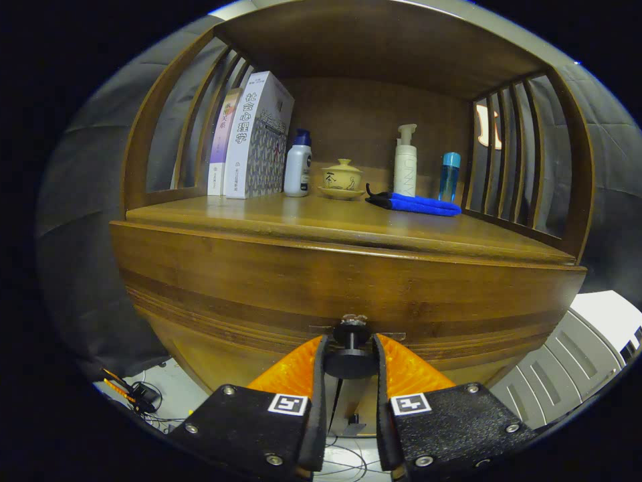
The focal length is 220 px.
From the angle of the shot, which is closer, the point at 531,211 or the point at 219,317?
the point at 219,317

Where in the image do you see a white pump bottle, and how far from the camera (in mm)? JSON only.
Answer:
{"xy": [405, 164], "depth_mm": 364}

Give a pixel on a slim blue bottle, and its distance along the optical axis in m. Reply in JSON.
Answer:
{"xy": [449, 176], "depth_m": 0.351}

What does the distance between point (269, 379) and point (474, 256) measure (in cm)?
17.0

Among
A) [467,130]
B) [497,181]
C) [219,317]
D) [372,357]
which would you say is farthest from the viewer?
[467,130]

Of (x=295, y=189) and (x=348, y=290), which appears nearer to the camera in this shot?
(x=348, y=290)

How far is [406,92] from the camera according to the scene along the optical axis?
38.1 cm

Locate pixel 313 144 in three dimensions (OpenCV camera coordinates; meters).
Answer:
(-0.022, -0.250, 0.452)

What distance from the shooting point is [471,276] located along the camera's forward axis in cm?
13.8

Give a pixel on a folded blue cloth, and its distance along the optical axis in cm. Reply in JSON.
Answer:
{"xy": [414, 203], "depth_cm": 30.9}

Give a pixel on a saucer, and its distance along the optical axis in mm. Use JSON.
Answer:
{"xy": [342, 194], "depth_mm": 367}

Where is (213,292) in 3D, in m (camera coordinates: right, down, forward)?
(-0.094, 0.049, 0.168)

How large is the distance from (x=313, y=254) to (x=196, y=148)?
0.998ft

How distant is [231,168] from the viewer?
0.934ft

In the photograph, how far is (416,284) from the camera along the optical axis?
145mm

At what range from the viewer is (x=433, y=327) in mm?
151

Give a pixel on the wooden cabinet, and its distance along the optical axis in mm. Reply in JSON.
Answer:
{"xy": [237, 281], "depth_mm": 162}

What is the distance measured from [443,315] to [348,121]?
0.476 metres

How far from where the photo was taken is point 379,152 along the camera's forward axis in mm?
440

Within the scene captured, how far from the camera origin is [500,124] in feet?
0.854

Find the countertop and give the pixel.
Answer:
[344,224]

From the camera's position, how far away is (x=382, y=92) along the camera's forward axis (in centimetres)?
39.2

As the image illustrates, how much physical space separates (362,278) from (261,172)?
0.279 meters
